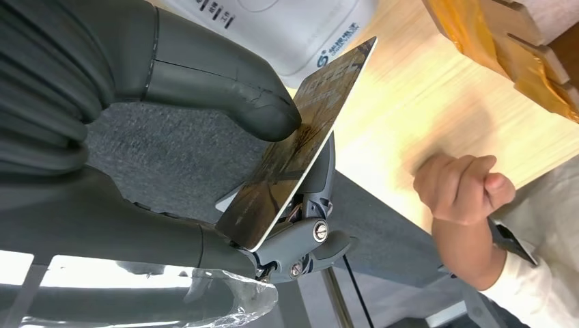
(1) depth check: the point at column 484, row 199 beyond the point at column 317, row 63? Answer yes or no.
Solution: yes
(2) In this image, which is closer: the point at column 564, row 34 or the point at column 465, row 173? Reply in plain English.
Solution: Between the point at column 564, row 34 and the point at column 465, row 173, the one more in the foreground is the point at column 564, row 34.
(3) Range to the point at column 208, row 22? Report lengths in inches. Reply in plain English.
Solution: Relative to the camera, the point at column 208, row 22 sits at a depth of 6.8in.
